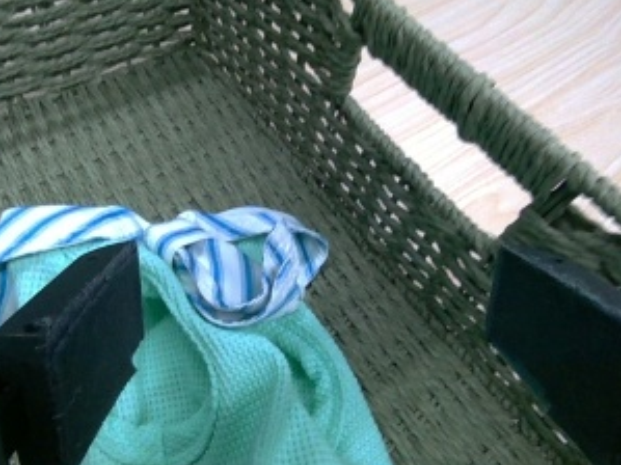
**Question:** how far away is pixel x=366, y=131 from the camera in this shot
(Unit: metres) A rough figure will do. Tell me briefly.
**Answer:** The z-distance from the camera to pixel x=366, y=131 is 0.19 m.

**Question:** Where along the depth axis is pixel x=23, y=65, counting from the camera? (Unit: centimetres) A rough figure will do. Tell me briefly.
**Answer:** The camera sees pixel x=23, y=65 at a depth of 24 cm.

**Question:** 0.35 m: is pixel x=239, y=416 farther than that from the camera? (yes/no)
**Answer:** No

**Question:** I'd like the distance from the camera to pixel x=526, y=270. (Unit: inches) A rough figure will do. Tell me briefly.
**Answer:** From the viewpoint of this photo, pixel x=526, y=270 is 3 in away.

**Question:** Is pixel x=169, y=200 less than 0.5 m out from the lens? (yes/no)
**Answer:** Yes

